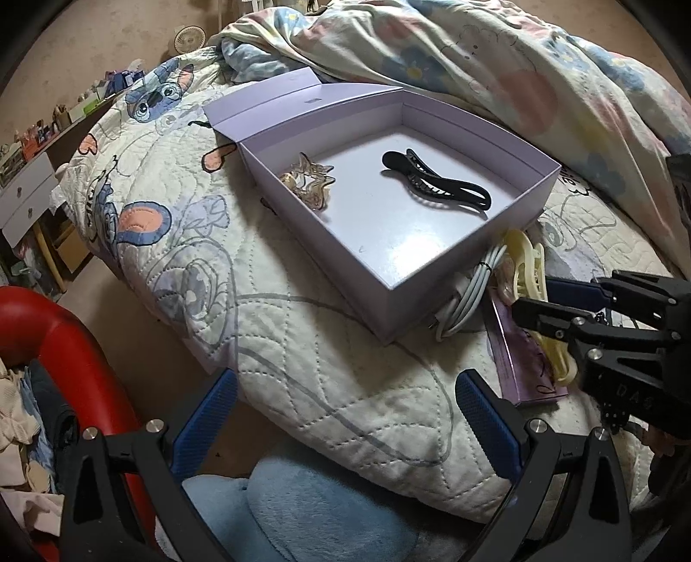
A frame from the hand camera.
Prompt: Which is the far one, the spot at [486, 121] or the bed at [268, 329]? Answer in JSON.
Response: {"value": "spot at [486, 121]"}

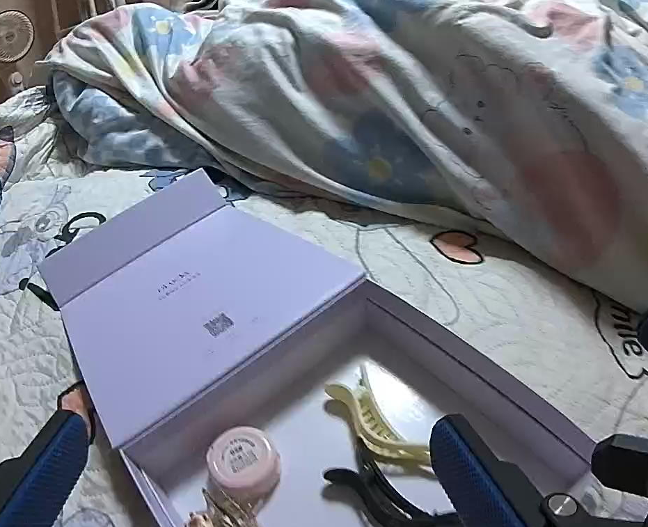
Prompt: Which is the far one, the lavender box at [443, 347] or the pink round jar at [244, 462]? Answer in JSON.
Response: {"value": "lavender box"}

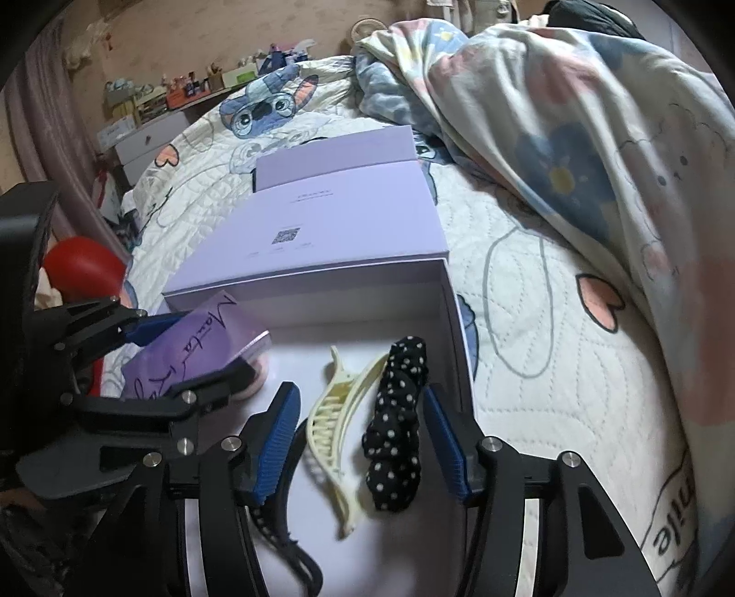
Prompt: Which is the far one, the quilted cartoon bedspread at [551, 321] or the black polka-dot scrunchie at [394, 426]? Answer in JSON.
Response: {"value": "quilted cartoon bedspread"}

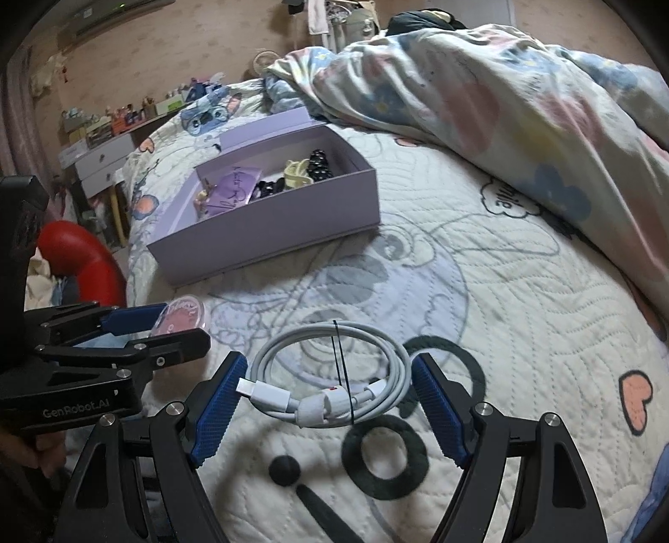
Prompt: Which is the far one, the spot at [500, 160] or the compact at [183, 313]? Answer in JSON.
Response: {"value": "spot at [500, 160]"}

